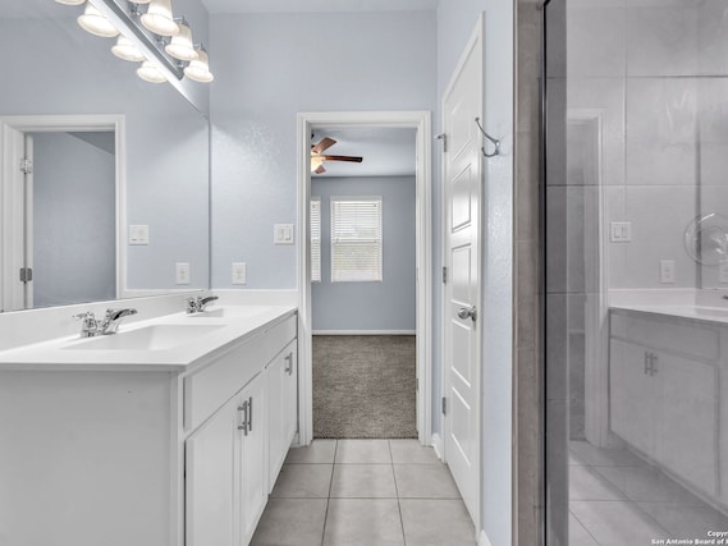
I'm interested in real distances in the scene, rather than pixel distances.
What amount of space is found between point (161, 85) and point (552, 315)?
1.99 meters

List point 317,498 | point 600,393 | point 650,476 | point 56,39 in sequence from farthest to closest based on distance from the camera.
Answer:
point 317,498 > point 56,39 > point 600,393 > point 650,476

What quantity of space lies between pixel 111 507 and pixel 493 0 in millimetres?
1897

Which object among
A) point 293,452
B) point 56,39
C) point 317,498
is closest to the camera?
point 56,39

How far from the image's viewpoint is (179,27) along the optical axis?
1.82 m

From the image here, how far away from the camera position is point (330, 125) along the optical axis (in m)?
2.50

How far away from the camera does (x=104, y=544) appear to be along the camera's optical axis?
88cm

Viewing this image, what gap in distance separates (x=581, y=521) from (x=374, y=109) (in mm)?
2220

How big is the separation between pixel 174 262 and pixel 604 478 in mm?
1952

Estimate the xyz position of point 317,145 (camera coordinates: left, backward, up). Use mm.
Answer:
(449, -3808, 1231)

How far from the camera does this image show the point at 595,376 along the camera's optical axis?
1.01 m

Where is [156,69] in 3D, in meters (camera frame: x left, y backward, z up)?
(0.97, -1.83, 0.95)

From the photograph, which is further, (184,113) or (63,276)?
(184,113)

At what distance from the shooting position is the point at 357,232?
6246 millimetres

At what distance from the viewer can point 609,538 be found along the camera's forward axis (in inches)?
37.4

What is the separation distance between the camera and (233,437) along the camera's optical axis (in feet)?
4.03

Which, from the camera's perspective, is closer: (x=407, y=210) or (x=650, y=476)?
(x=650, y=476)

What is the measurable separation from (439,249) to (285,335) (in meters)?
1.03

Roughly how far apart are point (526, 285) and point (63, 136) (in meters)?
1.55

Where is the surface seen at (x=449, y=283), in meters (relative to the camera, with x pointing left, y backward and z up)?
(-0.46, -2.15, -0.05)

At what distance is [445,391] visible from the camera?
7.24 ft

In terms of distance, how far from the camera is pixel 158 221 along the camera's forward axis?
1902mm

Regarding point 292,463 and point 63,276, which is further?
point 292,463
